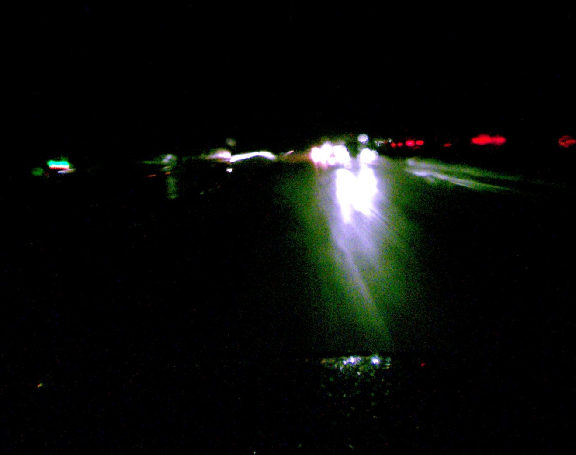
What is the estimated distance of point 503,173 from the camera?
13.1m

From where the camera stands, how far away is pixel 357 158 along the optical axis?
33484 mm

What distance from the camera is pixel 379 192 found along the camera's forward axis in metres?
13.9

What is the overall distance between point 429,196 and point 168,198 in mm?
7920

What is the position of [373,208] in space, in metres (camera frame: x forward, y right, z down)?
(10.51, 2.35, -0.50)

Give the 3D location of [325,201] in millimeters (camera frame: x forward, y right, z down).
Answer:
(12056, 1235, -780)

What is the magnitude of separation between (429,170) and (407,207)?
11.1 meters

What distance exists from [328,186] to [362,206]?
597 centimetres

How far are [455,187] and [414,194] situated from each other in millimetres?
2580

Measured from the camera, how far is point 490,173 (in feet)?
46.0

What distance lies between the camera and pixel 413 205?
10.9m

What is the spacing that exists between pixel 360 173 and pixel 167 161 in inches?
645

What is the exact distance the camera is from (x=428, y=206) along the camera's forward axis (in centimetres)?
1058

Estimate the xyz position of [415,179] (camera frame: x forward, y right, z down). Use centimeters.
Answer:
(1821, 608, -221)

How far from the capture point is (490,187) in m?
13.8

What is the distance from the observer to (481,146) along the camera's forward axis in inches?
784

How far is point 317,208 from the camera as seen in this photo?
10877 mm

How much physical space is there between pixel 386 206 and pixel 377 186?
545 centimetres
